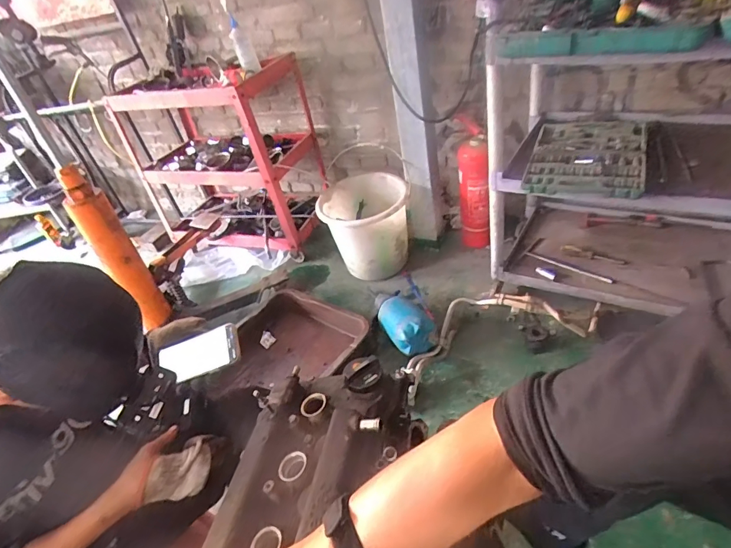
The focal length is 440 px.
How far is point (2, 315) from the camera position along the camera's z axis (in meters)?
0.651

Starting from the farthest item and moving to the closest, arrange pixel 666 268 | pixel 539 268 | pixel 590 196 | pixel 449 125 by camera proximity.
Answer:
1. pixel 449 125
2. pixel 539 268
3. pixel 666 268
4. pixel 590 196

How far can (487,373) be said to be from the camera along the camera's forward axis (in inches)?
49.76

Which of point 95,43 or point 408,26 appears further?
point 95,43

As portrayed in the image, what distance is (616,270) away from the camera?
1293mm

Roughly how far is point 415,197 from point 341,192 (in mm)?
259

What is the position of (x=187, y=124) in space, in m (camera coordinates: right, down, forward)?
(-0.753, -0.631, 1.864)

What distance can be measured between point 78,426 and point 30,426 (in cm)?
6.3

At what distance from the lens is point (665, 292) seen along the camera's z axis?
119.8 cm

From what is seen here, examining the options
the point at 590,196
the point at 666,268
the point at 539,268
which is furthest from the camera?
the point at 539,268

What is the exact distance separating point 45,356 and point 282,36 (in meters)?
1.341

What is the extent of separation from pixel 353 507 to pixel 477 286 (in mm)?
1289

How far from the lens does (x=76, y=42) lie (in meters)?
1.711

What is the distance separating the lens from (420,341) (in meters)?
1.274

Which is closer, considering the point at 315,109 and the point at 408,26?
the point at 408,26

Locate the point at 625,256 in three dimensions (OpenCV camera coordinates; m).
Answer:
(0.760, -0.052, 1.301)

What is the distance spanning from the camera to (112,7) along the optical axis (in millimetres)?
1556

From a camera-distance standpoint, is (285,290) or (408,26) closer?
(408,26)

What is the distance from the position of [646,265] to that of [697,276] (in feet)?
0.391

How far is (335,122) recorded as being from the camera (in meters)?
1.754

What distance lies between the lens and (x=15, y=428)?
0.657 meters

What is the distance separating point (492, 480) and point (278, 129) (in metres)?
1.672

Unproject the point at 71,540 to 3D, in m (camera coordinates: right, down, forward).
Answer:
(-0.414, 0.374, 0.615)
